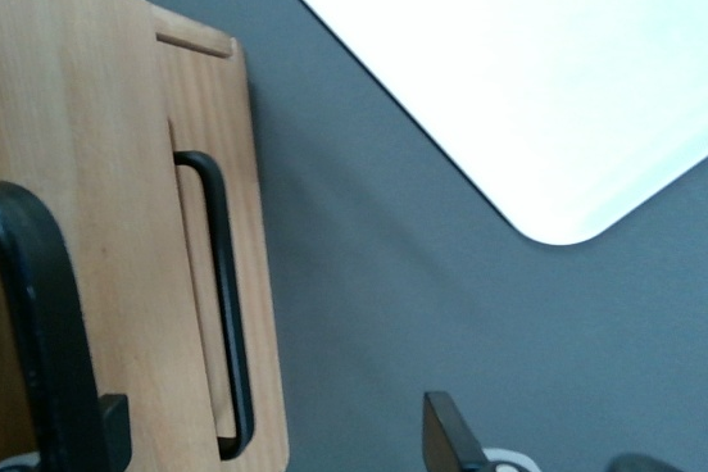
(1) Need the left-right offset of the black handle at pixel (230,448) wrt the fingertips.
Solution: Left 31 millimeters.
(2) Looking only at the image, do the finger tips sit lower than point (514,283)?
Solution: Yes.
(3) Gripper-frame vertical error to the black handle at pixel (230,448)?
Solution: Down 79 millimeters.
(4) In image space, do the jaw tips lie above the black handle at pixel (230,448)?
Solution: Yes.
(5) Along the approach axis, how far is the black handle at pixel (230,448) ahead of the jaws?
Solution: Approx. 104 millimeters.
